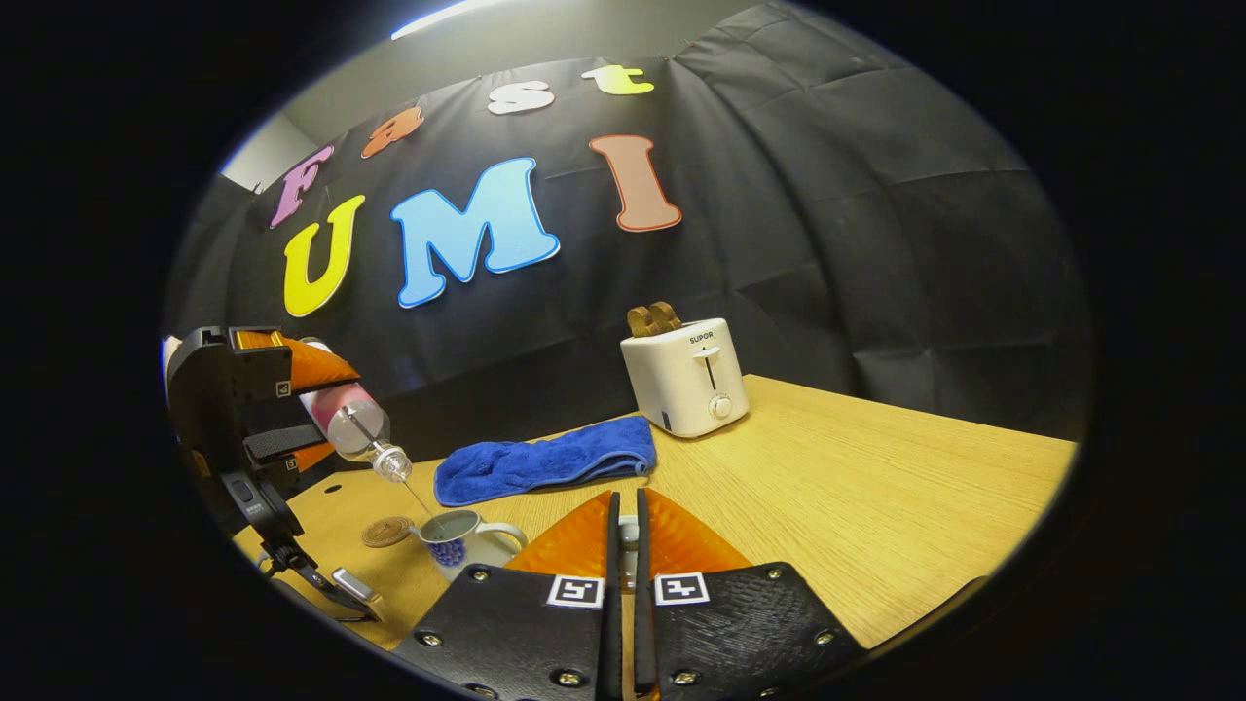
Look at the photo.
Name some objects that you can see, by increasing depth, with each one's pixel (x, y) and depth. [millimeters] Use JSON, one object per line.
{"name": "white mug", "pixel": [458, 539], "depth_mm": 156}
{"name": "blue towel", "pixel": [621, 447], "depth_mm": 363}
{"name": "white toaster", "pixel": [686, 381], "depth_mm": 393}
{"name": "blue letter M", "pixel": [500, 202], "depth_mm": 558}

